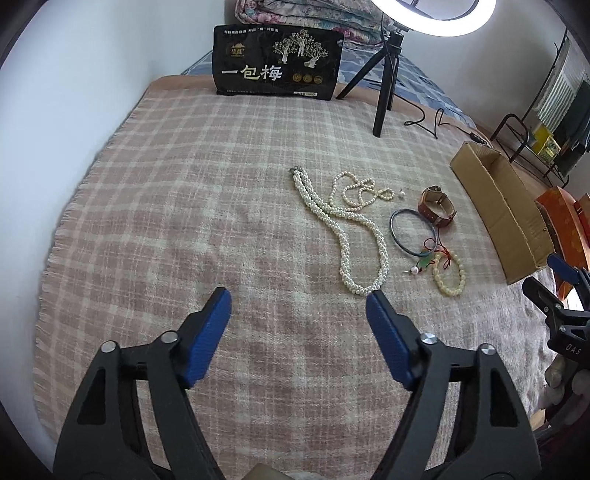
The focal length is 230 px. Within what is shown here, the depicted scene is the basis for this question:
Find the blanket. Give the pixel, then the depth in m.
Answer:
[184, 185], 0.242 m

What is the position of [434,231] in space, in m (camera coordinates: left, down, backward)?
(-0.177, -0.003, -0.253)

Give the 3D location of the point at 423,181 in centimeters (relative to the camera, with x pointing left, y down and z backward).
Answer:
(-19.5, -8.0, -30.6)

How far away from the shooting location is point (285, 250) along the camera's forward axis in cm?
22.0

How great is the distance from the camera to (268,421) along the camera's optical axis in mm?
139

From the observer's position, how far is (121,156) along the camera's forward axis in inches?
9.98

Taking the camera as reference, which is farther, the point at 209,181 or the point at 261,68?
the point at 261,68

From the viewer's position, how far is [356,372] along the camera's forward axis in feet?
0.556

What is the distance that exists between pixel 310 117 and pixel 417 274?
0.292 metres

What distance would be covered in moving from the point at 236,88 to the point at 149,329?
1.340 feet

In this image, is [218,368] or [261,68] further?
[261,68]

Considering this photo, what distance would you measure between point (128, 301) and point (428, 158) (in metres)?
0.480

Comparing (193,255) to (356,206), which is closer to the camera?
(193,255)

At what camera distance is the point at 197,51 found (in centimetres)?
52.5

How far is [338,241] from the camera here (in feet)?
0.764

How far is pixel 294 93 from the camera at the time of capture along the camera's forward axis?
1.215ft

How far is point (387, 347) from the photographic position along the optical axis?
79 millimetres

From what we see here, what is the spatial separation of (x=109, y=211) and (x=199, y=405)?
0.236 m
